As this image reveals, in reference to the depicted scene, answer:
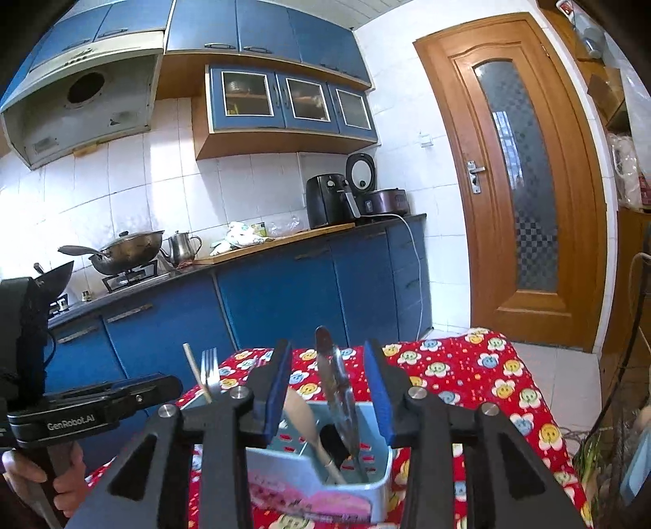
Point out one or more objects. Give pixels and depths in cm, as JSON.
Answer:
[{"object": "pale-blue plastic caddy", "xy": [378, 484], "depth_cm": 13.1}]

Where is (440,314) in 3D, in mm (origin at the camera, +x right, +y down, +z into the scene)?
(750, 209, 1518)

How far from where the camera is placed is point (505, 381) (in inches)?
10.28

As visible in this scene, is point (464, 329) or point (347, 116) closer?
point (347, 116)

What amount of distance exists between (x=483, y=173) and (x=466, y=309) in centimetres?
81.2

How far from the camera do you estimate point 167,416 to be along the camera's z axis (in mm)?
61

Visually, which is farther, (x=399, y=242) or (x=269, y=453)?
(x=399, y=242)

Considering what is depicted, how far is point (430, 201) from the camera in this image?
4.417ft

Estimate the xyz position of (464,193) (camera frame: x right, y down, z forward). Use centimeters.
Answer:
(75.6, -48.7, 115.4)

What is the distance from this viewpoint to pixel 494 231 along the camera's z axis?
1088 mm

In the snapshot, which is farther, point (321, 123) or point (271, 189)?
point (271, 189)

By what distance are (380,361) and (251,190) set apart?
1.337 metres

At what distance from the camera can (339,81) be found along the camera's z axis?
1.173m

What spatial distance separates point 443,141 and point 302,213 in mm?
949

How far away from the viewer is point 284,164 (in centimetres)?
135.3

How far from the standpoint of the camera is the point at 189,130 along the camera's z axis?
98.3cm

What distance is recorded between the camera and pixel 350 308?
1069mm

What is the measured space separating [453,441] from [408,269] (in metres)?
1.350
